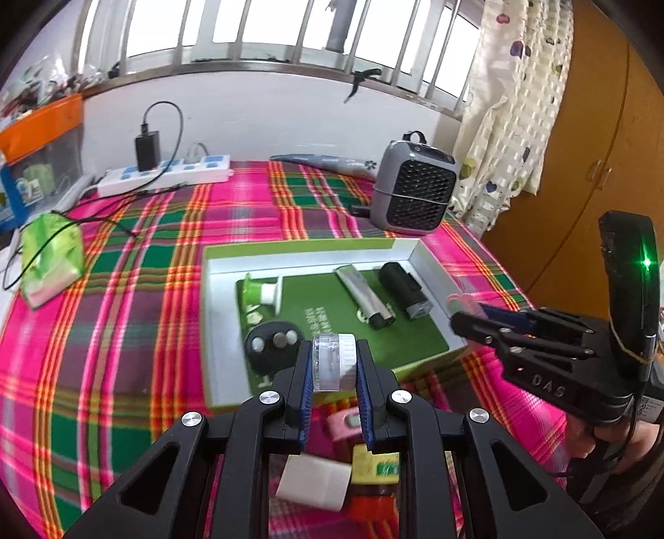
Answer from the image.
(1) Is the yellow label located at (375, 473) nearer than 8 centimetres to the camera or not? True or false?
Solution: False
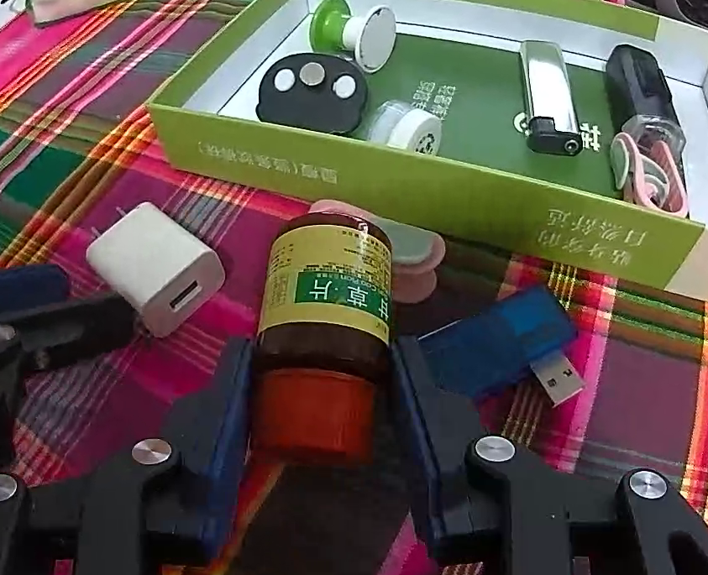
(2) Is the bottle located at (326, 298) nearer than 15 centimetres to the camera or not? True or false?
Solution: True
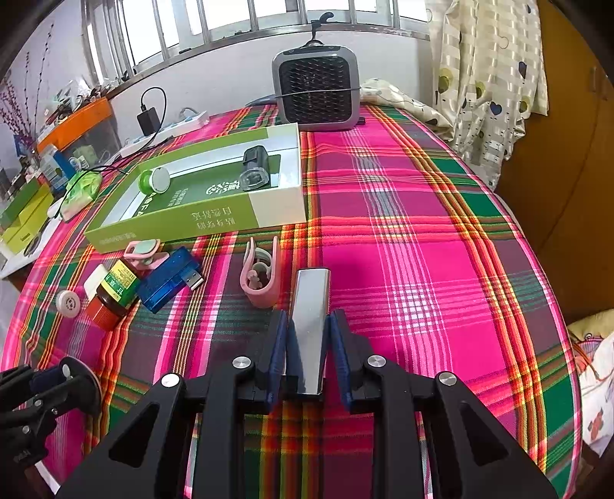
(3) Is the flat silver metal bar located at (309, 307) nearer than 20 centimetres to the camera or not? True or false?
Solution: True
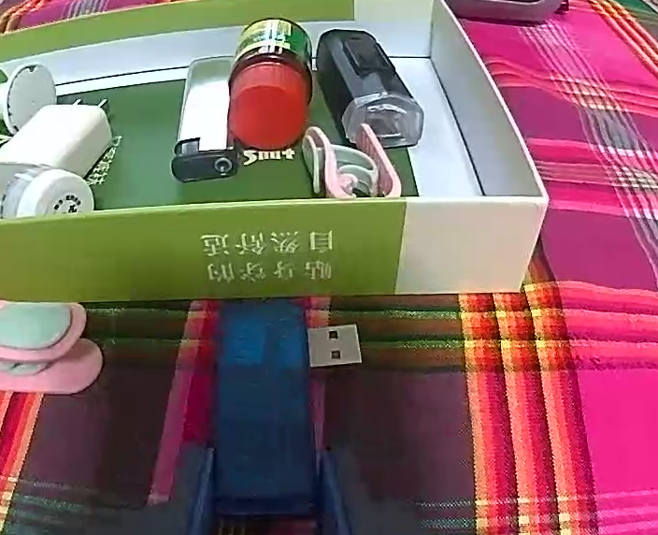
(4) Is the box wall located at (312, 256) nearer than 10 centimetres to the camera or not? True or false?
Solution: False
